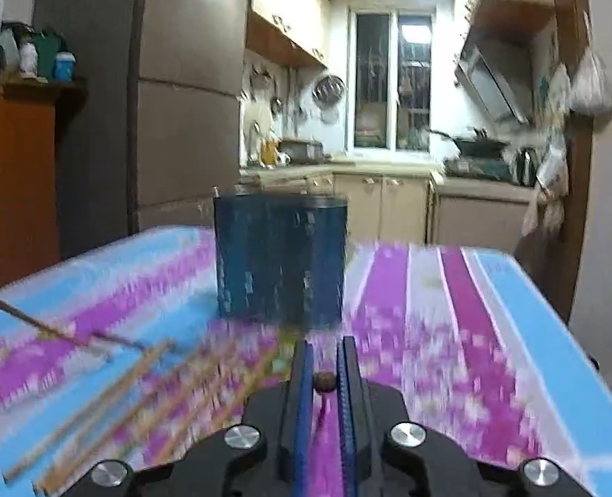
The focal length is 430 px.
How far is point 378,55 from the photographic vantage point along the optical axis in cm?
358.4

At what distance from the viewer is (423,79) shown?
3.558m

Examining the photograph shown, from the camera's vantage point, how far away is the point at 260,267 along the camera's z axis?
44.9 cm

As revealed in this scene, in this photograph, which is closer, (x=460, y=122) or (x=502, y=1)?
(x=502, y=1)

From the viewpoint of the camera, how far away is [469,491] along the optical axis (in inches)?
2.28

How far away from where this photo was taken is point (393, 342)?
0.428m

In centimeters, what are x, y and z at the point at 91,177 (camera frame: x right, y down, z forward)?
(-62.5, -20.6, 112.5)

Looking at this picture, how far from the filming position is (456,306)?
0.526 meters

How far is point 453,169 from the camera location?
2.273 metres

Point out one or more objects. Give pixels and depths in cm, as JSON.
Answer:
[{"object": "grey fridge", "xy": [176, 69], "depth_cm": 113.3}, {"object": "blue holder", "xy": [281, 258], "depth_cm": 44.0}]

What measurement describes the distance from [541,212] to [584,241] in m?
0.213

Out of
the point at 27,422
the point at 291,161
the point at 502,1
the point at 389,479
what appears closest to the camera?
the point at 389,479

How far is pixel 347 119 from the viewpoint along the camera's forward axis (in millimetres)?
3679

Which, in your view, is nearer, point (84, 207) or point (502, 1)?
point (84, 207)

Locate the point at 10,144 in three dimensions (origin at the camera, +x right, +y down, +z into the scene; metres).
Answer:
(-0.764, -0.266, 0.886)

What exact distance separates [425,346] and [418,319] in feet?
0.232

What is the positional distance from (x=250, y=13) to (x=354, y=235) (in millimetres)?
1937

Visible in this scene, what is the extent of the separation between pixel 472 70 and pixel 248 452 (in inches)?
118.49
